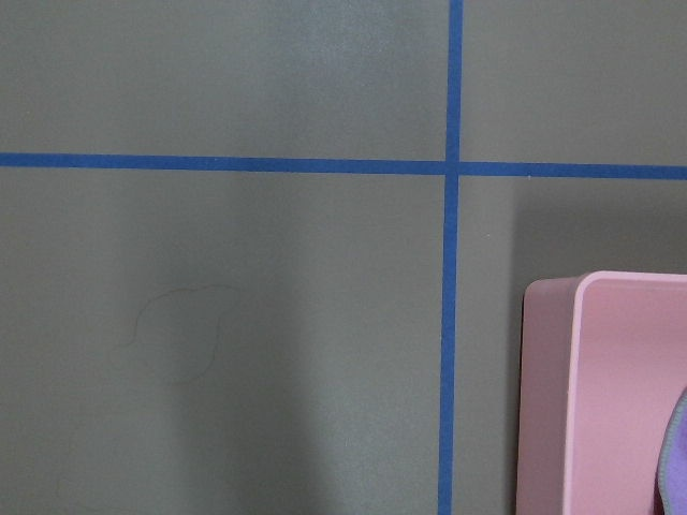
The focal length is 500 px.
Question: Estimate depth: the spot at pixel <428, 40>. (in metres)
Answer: 0.365 metres

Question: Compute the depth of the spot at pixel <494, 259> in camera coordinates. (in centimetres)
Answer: 36.4 centimetres

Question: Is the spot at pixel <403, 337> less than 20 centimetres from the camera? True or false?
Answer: False

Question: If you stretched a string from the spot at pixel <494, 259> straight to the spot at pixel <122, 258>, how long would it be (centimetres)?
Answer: 27.3 centimetres

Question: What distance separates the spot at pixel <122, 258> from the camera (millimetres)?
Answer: 366 millimetres

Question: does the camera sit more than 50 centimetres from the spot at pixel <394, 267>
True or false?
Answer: False

